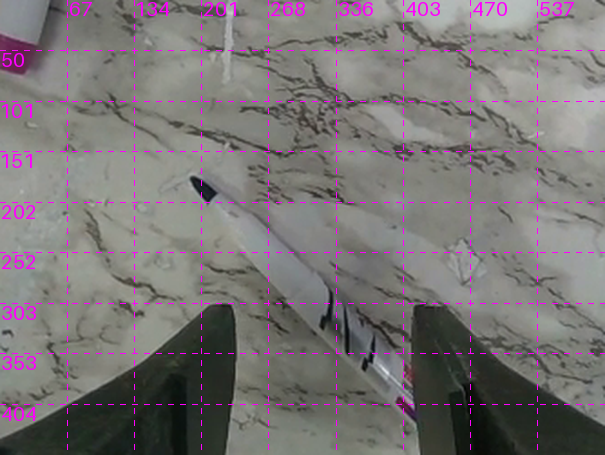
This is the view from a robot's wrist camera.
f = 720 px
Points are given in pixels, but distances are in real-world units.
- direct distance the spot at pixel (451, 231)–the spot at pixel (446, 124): 1 inch
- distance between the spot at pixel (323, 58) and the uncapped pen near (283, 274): 2 inches
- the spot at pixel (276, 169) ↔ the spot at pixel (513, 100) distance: 2 inches
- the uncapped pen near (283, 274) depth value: 7 inches
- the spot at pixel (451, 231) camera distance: 7 inches
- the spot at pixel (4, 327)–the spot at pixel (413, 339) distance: 4 inches
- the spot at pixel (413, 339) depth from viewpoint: 6 inches
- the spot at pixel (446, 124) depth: 7 inches
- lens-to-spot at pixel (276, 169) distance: 7 inches
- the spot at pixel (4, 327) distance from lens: 7 inches
